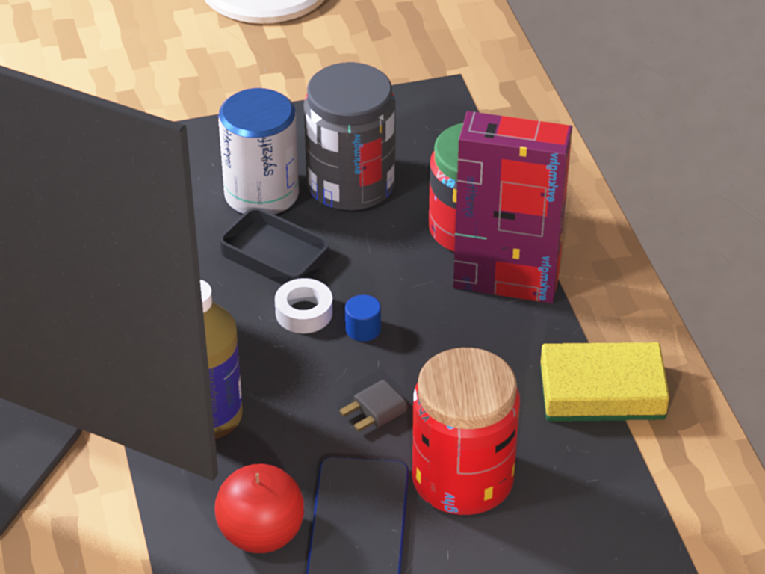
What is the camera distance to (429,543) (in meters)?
1.609

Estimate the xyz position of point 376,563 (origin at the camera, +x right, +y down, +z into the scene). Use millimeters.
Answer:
(-5, 228, 1584)

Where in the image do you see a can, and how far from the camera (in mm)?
(259, 150), 1834 mm

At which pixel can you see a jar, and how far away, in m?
(465, 430), 1.555 m

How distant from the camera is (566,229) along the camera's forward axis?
1.888m

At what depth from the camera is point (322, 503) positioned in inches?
64.16

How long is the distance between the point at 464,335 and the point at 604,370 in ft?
0.476

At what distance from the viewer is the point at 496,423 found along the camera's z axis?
1.560m

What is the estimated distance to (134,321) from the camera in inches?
56.25

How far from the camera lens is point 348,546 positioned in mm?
1597

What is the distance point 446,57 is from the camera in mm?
2084

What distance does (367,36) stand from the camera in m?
2.111

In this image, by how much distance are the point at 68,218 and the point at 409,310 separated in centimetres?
49.7

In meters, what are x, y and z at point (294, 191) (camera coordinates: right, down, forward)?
(-0.087, -0.094, 1.900)

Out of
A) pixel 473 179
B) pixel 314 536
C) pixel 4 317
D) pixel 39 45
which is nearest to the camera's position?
pixel 4 317

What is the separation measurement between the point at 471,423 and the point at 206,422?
0.724 ft

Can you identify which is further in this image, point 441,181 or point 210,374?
point 441,181

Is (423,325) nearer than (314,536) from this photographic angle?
No

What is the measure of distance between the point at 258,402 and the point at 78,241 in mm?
371
